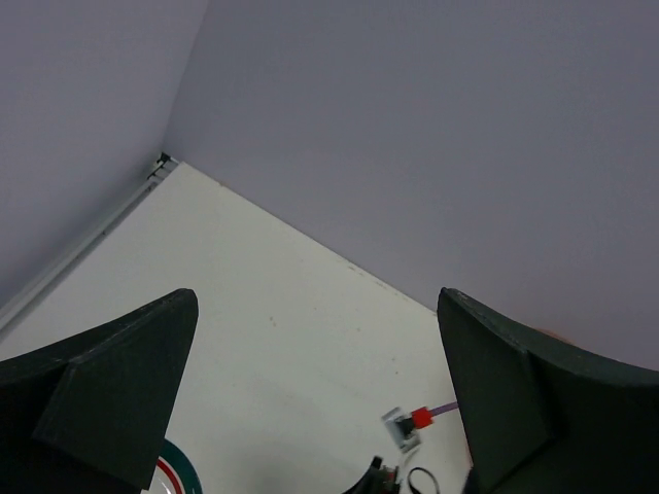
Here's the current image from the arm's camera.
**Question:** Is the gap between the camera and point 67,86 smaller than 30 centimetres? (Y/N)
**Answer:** N

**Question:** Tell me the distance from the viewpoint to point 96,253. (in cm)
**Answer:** 60.5 centimetres

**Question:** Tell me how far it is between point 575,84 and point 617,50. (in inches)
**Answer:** 2.3 inches

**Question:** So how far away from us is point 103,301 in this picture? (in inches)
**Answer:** 22.3 inches

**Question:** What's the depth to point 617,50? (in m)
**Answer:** 0.529 metres

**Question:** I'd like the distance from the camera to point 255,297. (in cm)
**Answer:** 70.4 centimetres

